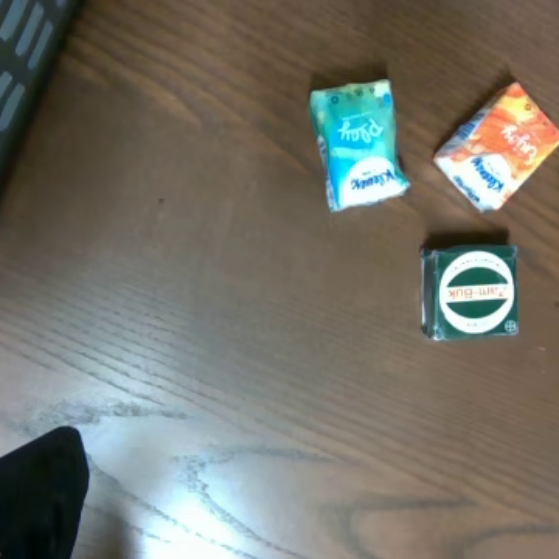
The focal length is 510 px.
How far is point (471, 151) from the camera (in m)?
0.33
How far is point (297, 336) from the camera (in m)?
0.35
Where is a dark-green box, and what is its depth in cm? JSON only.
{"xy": [468, 272], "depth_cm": 34.0}
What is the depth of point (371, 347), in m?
0.36
